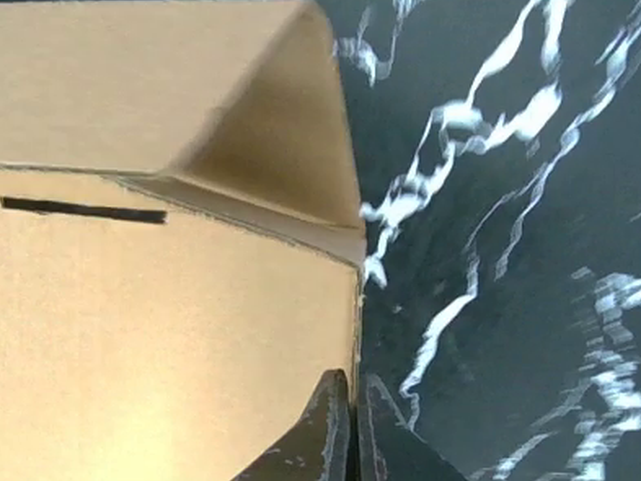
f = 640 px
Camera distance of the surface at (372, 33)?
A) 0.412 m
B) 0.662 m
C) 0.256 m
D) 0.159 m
C) 0.256 m
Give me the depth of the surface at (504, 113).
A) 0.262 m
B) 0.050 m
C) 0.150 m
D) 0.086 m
A) 0.262 m
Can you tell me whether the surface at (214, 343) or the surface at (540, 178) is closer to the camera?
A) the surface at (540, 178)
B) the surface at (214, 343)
B) the surface at (214, 343)
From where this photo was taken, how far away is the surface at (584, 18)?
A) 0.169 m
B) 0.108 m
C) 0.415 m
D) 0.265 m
D) 0.265 m
